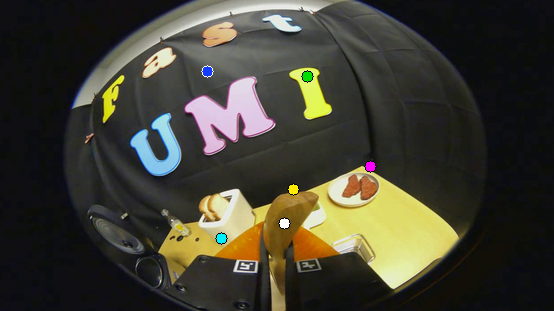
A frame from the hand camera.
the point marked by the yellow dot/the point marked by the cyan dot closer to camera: the point marked by the cyan dot
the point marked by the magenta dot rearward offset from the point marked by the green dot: 9.5 inches
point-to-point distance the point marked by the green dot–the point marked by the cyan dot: 35.8 inches
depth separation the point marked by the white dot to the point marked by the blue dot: 17.0 inches
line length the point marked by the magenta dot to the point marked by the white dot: 41.8 inches
